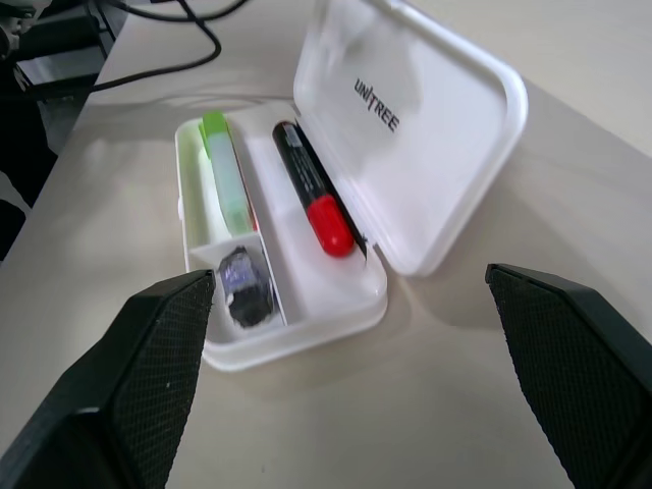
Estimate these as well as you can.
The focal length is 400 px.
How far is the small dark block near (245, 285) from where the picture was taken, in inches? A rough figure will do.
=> 8
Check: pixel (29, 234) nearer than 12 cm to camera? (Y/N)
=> N
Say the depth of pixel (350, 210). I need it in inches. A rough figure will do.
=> 9
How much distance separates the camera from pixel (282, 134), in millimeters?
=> 281
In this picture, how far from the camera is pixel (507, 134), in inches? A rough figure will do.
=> 5
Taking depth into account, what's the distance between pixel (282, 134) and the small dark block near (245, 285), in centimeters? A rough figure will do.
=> 13
